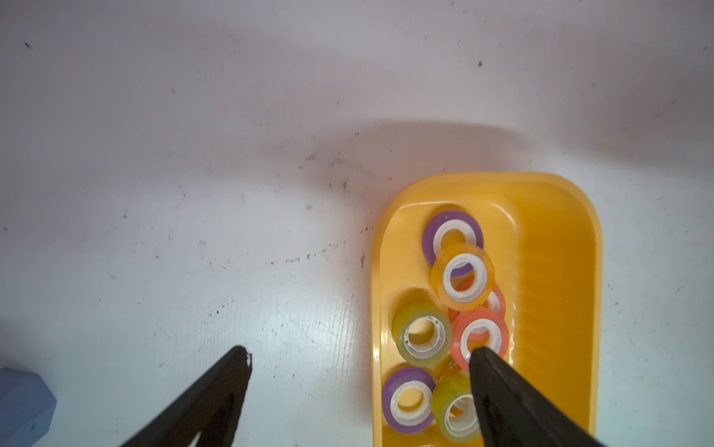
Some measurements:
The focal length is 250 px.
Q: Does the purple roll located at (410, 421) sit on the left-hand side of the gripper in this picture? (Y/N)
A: N
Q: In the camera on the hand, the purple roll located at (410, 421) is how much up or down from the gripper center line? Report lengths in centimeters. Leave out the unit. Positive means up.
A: -16.9
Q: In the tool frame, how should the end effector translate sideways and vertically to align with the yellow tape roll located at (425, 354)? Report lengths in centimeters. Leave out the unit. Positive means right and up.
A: 5.9, -10.8
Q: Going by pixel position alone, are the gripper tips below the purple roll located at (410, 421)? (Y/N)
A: N
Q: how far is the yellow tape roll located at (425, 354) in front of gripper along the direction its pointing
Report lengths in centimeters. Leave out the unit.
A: 8.2
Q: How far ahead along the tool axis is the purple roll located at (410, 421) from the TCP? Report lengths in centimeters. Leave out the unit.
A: 6.4
